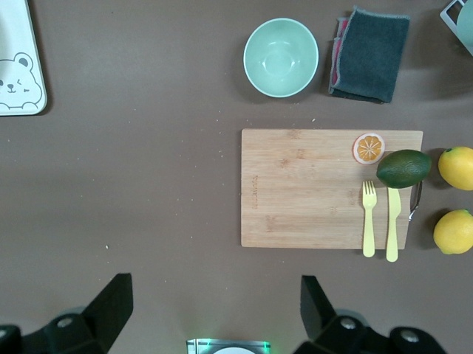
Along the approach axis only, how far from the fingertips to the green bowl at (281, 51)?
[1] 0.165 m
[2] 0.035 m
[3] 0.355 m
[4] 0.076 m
[3]
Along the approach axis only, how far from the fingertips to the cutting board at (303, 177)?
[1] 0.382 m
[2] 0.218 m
[1]
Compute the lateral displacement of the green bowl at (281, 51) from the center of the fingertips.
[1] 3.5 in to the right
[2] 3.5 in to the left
[1]
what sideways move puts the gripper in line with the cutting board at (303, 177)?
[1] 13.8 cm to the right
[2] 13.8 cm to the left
[1]
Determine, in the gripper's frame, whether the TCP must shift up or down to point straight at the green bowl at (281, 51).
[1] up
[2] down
[1]
